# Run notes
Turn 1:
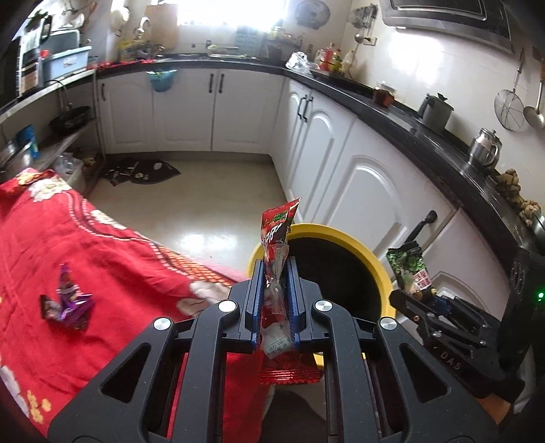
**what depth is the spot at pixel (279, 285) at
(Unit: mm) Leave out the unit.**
104

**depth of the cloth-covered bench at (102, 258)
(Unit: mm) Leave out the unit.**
206

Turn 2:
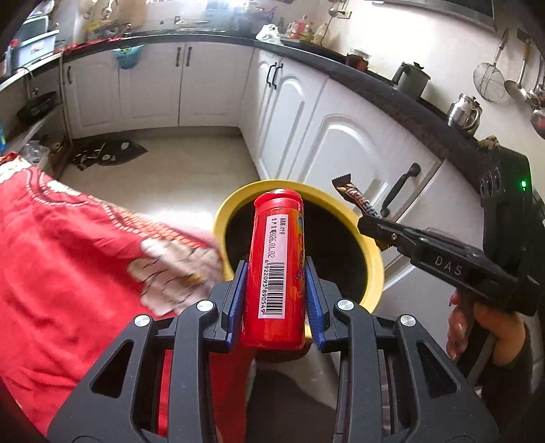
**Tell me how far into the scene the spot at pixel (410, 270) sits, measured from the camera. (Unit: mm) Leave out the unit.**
317

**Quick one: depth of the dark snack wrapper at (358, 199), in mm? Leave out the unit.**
184

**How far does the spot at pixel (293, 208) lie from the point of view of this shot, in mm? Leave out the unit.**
121

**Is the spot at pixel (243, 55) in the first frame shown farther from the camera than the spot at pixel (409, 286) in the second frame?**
yes

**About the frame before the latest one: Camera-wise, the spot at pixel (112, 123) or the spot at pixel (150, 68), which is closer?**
spot at pixel (150, 68)

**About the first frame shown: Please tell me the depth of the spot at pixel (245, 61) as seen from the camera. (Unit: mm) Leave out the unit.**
1059

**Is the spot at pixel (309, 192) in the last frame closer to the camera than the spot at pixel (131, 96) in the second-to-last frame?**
yes

